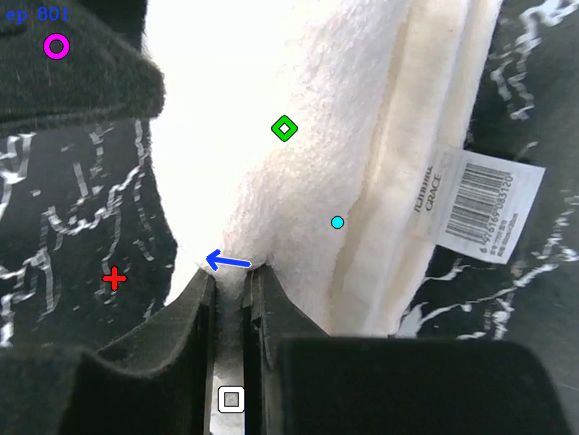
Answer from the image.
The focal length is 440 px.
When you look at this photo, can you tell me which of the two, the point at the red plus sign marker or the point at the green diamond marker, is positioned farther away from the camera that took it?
the point at the red plus sign marker
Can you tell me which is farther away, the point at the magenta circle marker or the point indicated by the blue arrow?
the point indicated by the blue arrow
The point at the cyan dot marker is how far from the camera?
13.7 cm
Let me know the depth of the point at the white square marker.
13.8 cm
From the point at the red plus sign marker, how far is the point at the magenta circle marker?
15.6 cm
